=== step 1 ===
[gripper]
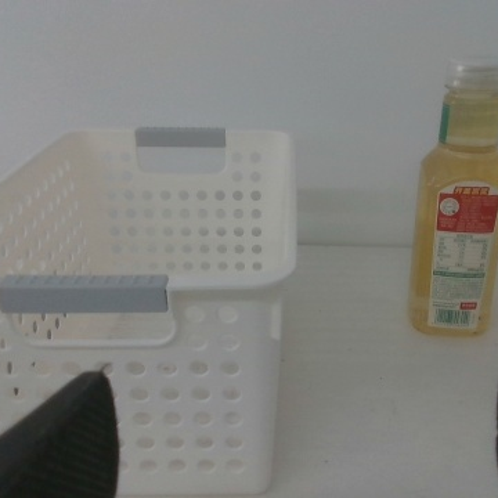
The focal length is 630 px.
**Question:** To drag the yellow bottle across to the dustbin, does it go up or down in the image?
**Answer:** Down

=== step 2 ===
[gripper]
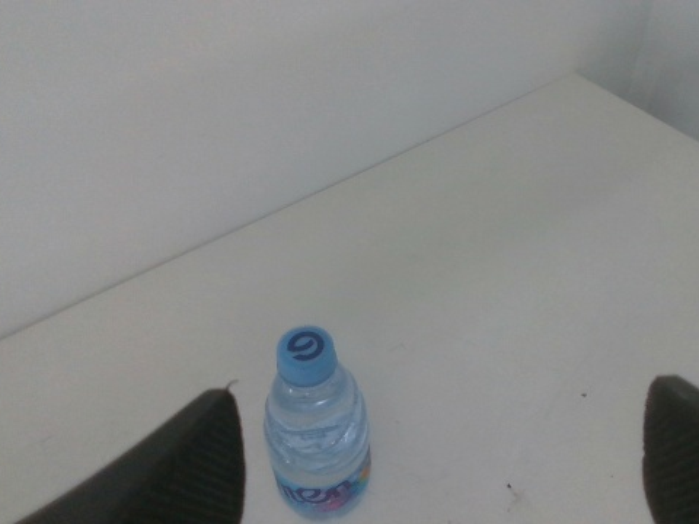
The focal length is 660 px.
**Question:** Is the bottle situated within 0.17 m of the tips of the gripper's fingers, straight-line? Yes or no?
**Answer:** No

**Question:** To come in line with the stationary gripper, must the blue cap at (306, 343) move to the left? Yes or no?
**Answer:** No

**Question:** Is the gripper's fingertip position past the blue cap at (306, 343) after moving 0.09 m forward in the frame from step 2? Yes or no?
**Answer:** No

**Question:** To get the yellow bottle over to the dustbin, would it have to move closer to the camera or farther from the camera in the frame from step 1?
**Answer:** Closer

